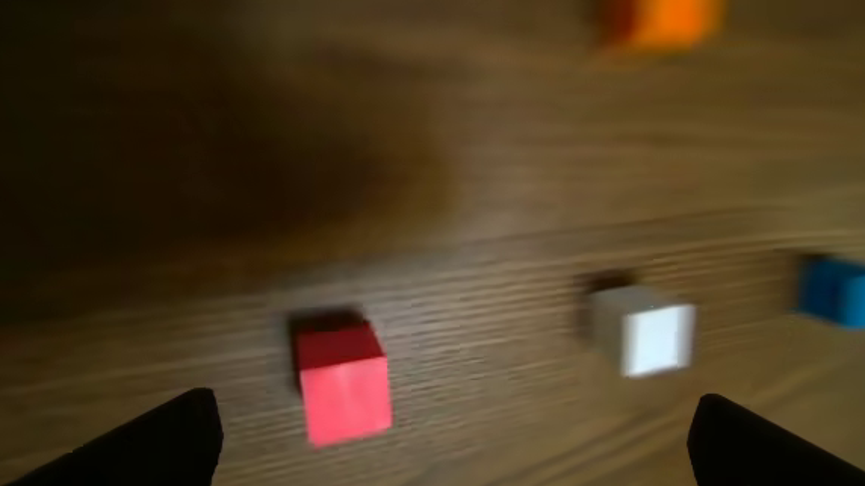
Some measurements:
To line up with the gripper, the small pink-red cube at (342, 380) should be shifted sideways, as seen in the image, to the right.
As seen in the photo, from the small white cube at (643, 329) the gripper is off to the left.
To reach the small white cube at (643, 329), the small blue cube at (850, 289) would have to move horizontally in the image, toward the left.
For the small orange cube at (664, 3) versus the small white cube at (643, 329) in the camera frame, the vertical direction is up.
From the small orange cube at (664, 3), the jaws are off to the left as seen in the photo.
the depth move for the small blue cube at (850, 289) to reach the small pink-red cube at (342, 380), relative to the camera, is closer
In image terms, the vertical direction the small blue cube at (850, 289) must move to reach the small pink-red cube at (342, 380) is down.
